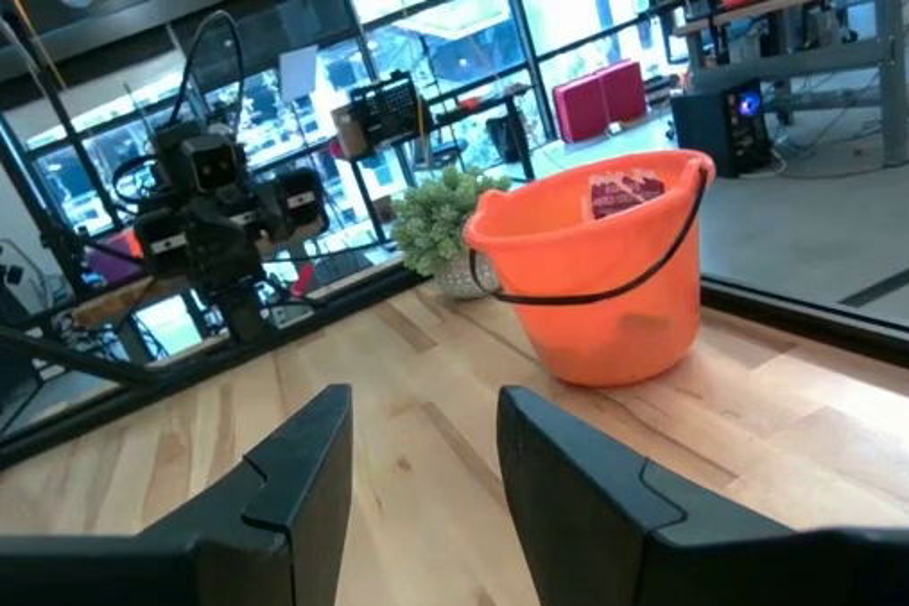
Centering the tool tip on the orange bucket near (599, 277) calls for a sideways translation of 5 in to the right.
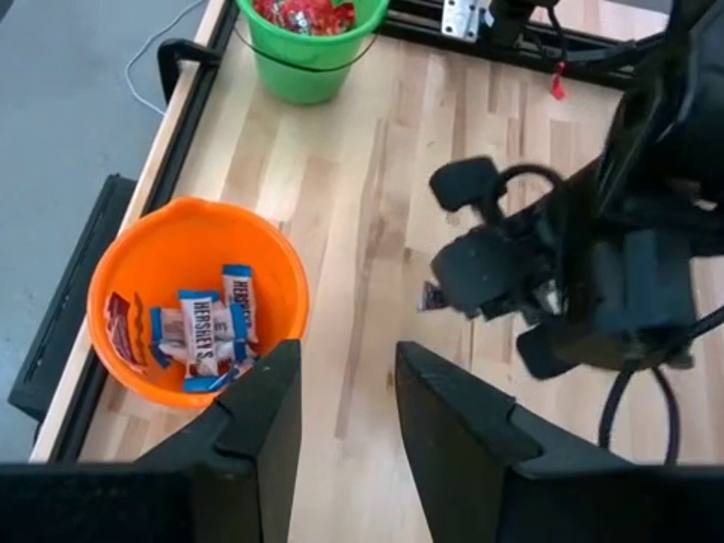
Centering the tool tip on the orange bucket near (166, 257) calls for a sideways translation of 5 in to the left.
